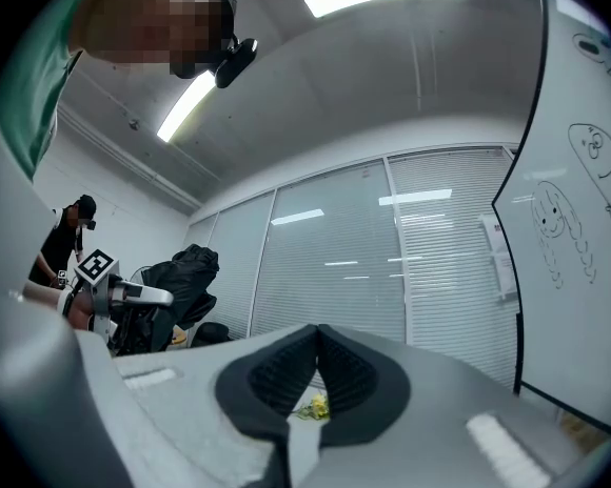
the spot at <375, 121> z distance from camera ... 143.2 cm
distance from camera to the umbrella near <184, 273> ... 25.3 cm
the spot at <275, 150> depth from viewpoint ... 214.2 cm
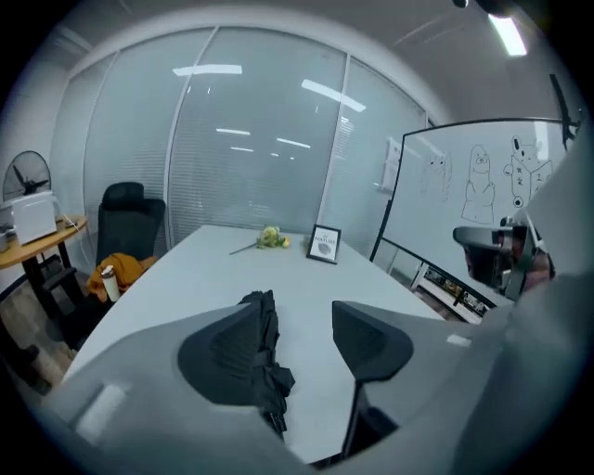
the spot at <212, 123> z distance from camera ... 67.3 cm
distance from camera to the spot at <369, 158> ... 100.2 cm
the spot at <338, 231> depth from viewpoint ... 75.8 cm
